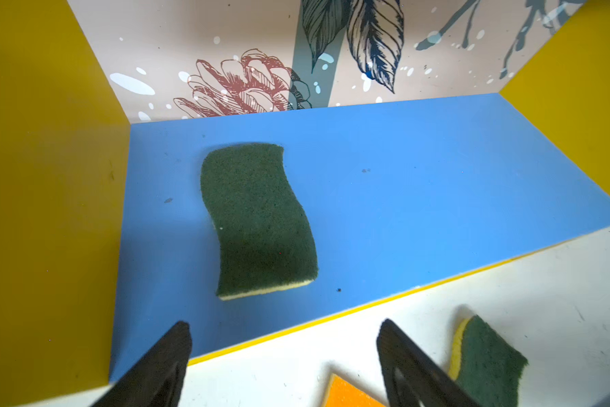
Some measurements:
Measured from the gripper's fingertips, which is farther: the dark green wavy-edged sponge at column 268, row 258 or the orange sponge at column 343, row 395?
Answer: the orange sponge
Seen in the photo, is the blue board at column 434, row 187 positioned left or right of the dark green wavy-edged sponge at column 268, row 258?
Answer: right
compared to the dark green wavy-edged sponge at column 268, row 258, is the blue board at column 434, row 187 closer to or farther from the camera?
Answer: farther
